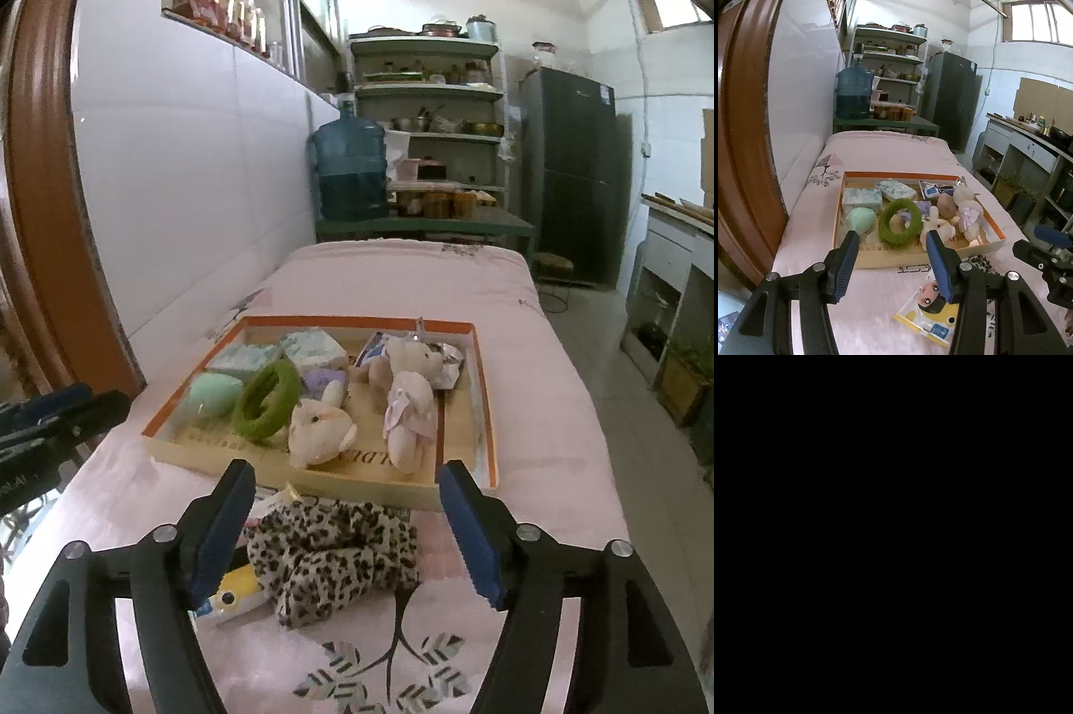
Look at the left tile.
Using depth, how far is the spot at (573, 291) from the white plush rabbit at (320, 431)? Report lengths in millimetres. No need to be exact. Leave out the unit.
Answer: 2264
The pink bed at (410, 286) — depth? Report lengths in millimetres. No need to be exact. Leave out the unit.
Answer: 574
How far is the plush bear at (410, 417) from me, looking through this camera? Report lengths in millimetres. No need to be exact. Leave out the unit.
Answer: 229
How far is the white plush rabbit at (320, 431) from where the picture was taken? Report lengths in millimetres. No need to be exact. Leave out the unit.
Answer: 247
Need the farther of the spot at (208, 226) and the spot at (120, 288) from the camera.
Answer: spot at (208, 226)
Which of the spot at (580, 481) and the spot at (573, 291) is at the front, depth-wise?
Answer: spot at (580, 481)
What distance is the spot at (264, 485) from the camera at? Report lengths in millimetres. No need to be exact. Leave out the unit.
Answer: 242
